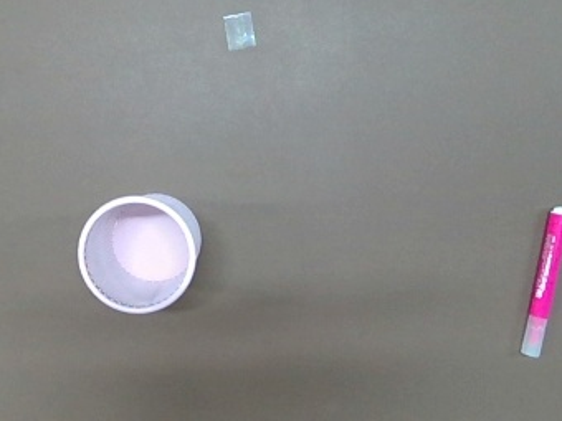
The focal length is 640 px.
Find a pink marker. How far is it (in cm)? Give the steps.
Location: (557, 225)
Edge pixels: (531, 355), (561, 206)
Size in pixels = √((561 - 531)² + (355 - 206)²) = 152 px
True size ≈ 13.3 cm
Distance from the camera = focal length · true size / size in pixels = 640 · 13.3 / 152 = 56.0 cm
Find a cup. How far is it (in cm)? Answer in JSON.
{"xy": [139, 243], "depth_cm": 57.3}
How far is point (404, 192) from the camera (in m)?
0.554
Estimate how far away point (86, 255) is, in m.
0.496
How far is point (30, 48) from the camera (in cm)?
56.5
